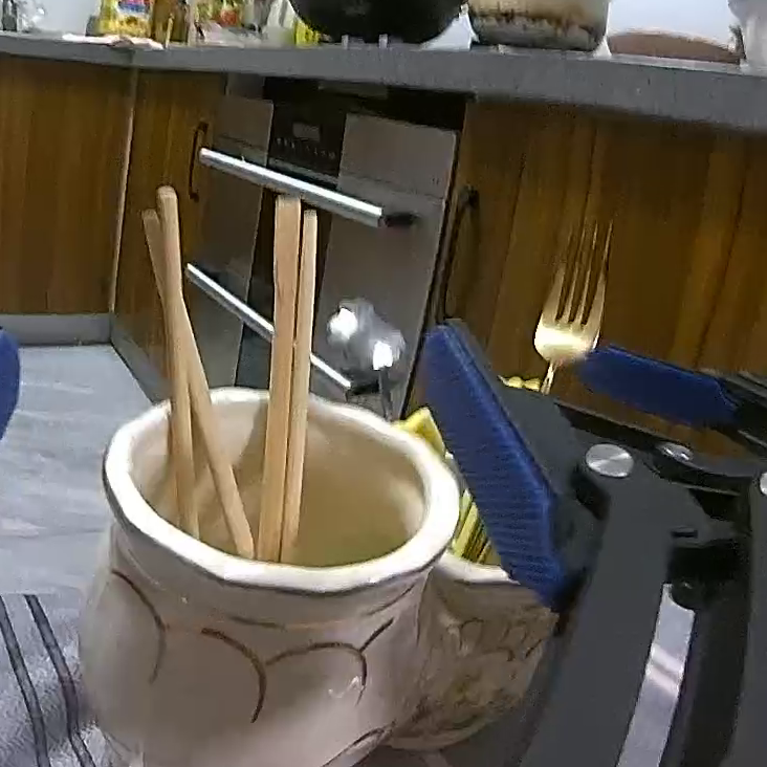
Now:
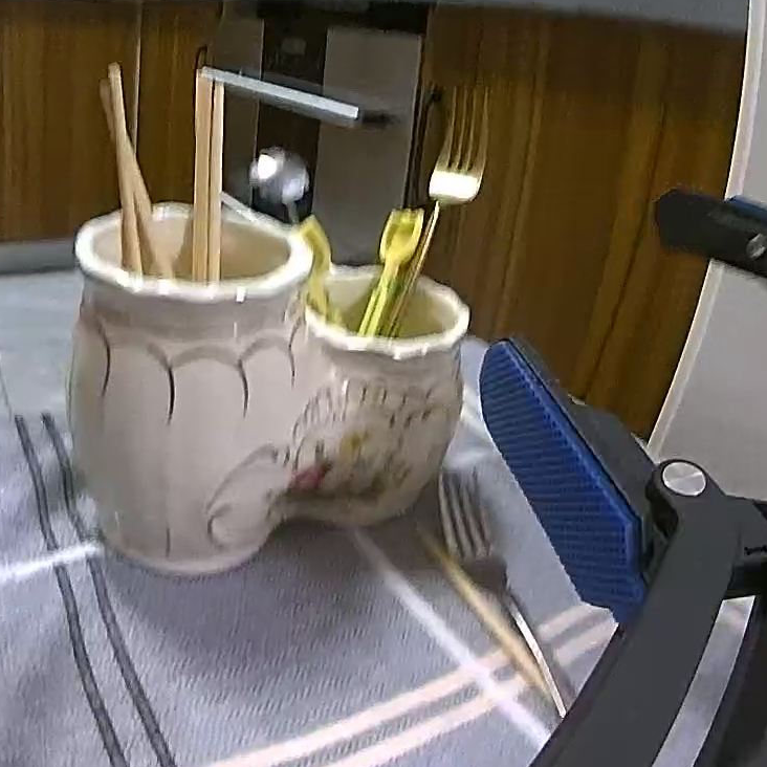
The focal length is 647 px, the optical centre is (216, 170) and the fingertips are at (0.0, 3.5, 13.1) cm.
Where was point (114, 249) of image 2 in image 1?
[157, 449]
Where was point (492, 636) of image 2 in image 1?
out of view
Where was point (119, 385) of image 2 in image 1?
[178, 675]
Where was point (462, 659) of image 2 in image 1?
out of view
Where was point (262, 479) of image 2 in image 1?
[354, 756]
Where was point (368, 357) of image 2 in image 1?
[493, 588]
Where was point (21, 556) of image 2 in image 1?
out of view
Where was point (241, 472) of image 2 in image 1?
[334, 760]
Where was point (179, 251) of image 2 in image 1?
[243, 451]
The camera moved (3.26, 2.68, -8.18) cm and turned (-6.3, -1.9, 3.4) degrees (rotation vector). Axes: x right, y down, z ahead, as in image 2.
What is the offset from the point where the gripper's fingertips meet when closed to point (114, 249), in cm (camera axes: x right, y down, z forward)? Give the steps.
Match in image 1: (157, 449)
Lens distortion: too large to triangulate
Depth by eye: about 24.3 cm
Right of the camera = (x - centre x) * depth / focal length = (114 - 216) * 24.3 / 647 = -3.8 cm
Down from the camera = (y - centre y) * depth / focal length = (249 - 170) * 24.3 / 647 = 3.0 cm
From the fingertips = (right, down, depth) - fingertips = (-3.8, 3.0, 24.3) - (0.0, 3.5, 13.1) = (-3.8, -0.5, 11.2) cm
Is that point where the fingertips would close? no
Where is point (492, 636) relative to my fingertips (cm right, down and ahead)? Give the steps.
Match in image 1: out of view, so can't triangulate
Depth by eye: about 18.3 cm
Right of the camera: about 10.6 cm
Down from the camera: about 17.9 cm
From the fingertips = (right, down, depth) - fingertips = (10.6, 17.9, 18.3) - (0.0, 3.5, 13.1) = (10.6, 14.4, 5.2) cm
Is that point where the fingertips would close? no
